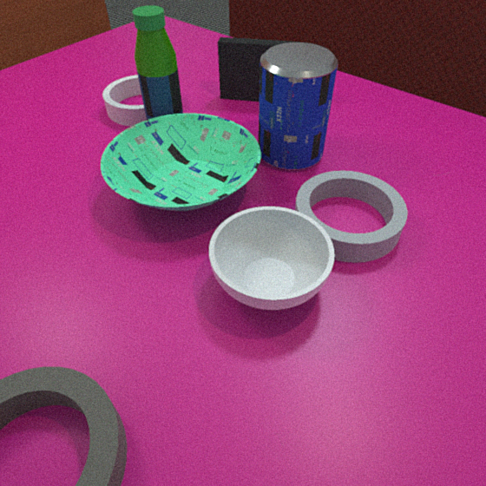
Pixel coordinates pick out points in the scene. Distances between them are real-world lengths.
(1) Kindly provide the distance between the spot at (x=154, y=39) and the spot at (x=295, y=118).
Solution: ~159 millimetres
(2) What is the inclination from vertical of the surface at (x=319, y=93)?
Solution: ~0°
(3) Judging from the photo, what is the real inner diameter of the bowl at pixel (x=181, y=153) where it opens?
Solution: ~147 millimetres
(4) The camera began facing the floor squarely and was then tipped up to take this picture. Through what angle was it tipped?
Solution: ~43°
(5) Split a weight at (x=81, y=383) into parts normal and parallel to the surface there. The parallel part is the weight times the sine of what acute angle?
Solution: ~0°
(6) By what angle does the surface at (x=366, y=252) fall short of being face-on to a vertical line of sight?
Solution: ~90°
